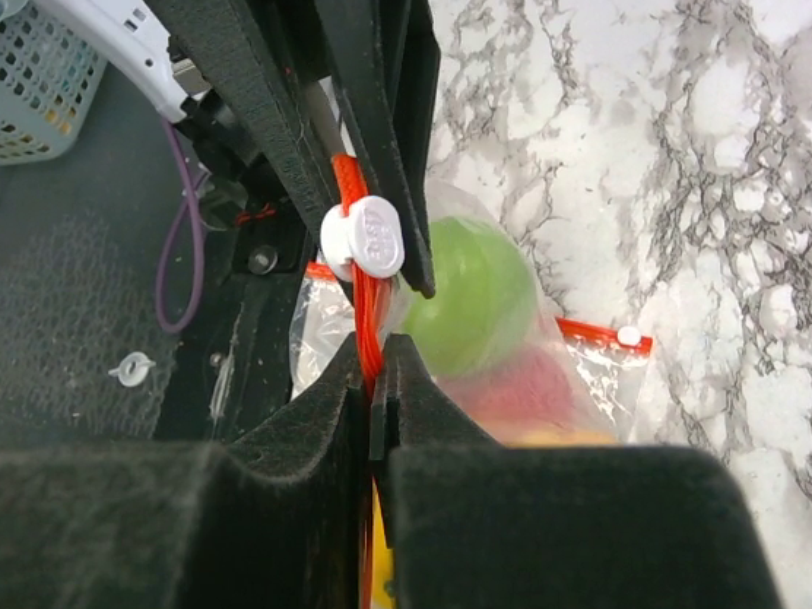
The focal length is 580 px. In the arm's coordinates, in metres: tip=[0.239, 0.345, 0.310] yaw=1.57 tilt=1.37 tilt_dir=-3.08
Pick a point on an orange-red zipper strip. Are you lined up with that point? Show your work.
Orange-red zipper strip: at (367, 310)
Spot straight below the gripper: (510, 481)
Offset right in the picture ≈ 0.009 m (measured in the arm's xy plane; from this camera angle, the point appears left of the landing spot)
Offset up in the picture ≈ -0.006 m (measured in the arm's xy plane; from this camera angle, the point appears above the landing spot)
Picture right, in the arm's axes = (cos(yaw), sin(yaw)) = (cos(1.57), sin(1.57)) = (0.001, 1.000)
Picture up, in the arm's axes = (-sin(yaw), cos(yaw)) = (-1.000, 0.001)
Move = offset right · picture right + offset up · picture up = 0.009 · (0.001, 1.000) + (-0.006) · (-1.000, 0.001) = (0.006, 0.009) m
Goal = tip + move = (0.239, 0.345) + (0.006, 0.009) = (0.245, 0.354) m
Length of the move = √(0.006² + 0.009²) = 0.011 m
Lined up (within 0.02 m)? 0.011 < 0.02, so yes
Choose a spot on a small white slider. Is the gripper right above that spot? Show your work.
Small white slider: at (362, 240)
Spot straight below the gripper: (510, 481)
Offset right in the picture ≈ 0.012 m (measured in the arm's xy plane; from this camera angle, the point appears left of the landing spot)
Offset up in the picture ≈ 0.002 m
Picture right, in the arm's axes = (cos(yaw), sin(yaw)) = (cos(1.57), sin(1.57)) = (0.001, 1.000)
Picture up, in the arm's axes = (-sin(yaw), cos(yaw)) = (-1.000, 0.001)
Move = offset right · picture right + offset up · picture up = 0.012 · (0.001, 1.000) + 0.002 · (-1.000, 0.001) = (-0.002, 0.012) m
Goal = tip + move = (0.239, 0.345) + (-0.002, 0.012) = (0.237, 0.357) m
Length of the move = √((-0.002)² + 0.012²) = 0.012 m
Lined up (within 0.02 m)? 0.012 < 0.02, so yes
